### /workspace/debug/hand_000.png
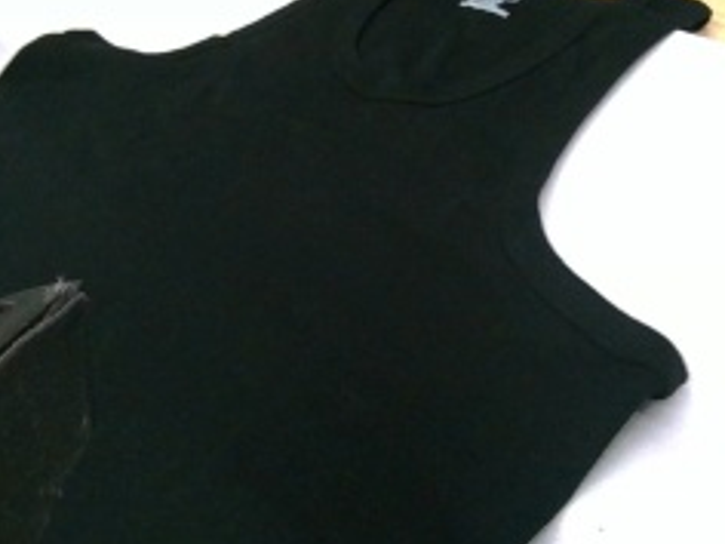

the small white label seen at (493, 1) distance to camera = 380 mm
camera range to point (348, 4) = 397 mm
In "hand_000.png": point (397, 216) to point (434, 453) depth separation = 65 mm
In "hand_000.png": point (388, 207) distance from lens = 288 mm
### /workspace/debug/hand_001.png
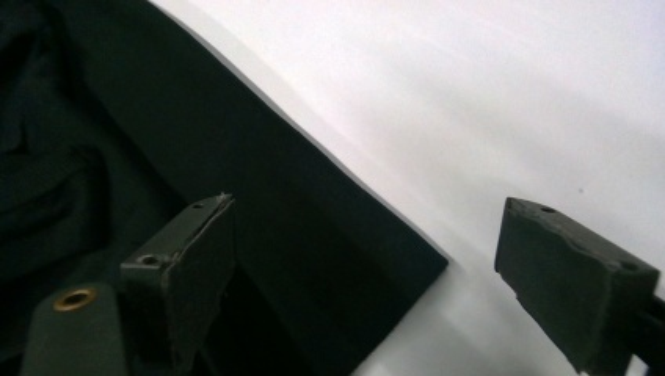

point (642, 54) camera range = 126 mm
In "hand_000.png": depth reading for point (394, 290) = 261 mm
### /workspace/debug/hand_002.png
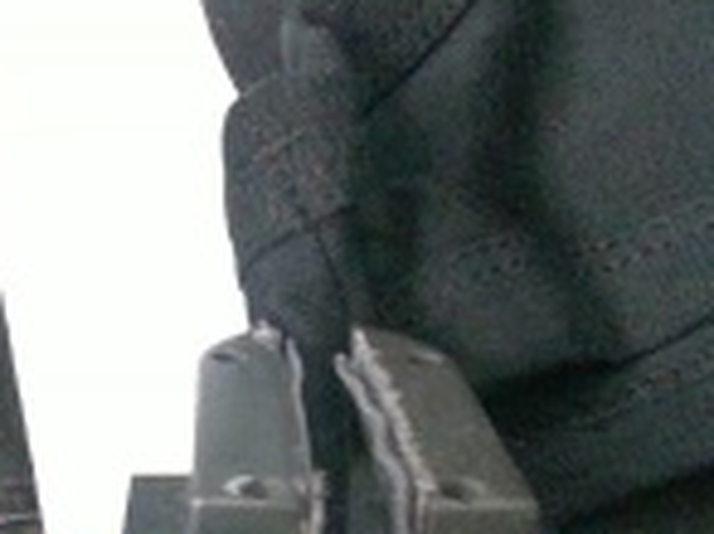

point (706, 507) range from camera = 100 mm
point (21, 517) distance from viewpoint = 232 mm
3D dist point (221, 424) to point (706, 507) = 45 mm
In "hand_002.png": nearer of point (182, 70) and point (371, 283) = point (371, 283)
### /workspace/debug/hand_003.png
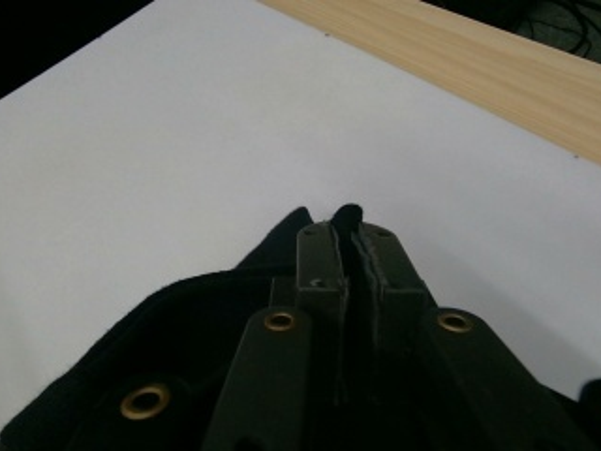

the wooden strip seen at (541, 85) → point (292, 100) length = 172 mm
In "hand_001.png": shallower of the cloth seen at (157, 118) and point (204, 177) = point (204, 177)
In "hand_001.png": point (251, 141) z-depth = 154 mm
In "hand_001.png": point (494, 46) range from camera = 144 mm
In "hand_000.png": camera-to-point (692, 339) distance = 233 mm
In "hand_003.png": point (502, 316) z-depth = 182 mm
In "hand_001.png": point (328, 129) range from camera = 150 mm
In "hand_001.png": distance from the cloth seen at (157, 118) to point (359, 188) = 116 mm
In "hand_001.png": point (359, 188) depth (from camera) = 132 mm
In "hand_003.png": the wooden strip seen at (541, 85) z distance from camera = 277 mm
